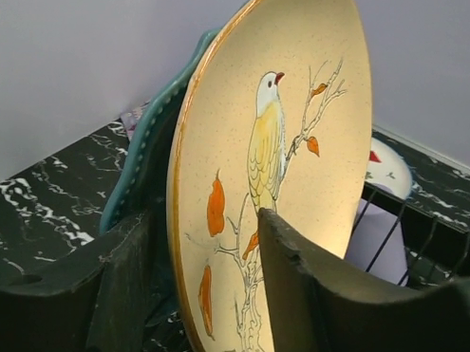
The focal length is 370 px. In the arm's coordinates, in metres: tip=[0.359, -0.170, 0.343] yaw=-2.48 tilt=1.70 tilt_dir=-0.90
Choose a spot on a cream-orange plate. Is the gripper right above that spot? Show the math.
Cream-orange plate: at (273, 130)
Spot straight below the gripper: (208, 217)
Gap right in the image ≈ 0.033 m
Gap up in the image ≈ 0.057 m
Image right, in the arm's axes = (cos(yaw), sin(yaw)) = (cos(-2.48), sin(-2.48)) = (-0.789, -0.614)
Image up, in the arm's axes = (-sin(yaw), cos(yaw)) = (0.614, -0.789)
Move = gap right · image right + gap up · image up = 0.033 · (-0.789, -0.614) + 0.057 · (0.614, -0.789) = (0.009, -0.065) m
Goal = tip + move = (0.359, -0.170) + (0.009, -0.065) = (0.368, -0.235) m
Length of the move = √(0.009² + (-0.065)²) = 0.066 m
Lined up (within 0.02 m)? 0.066 ≥ 0.02, so no
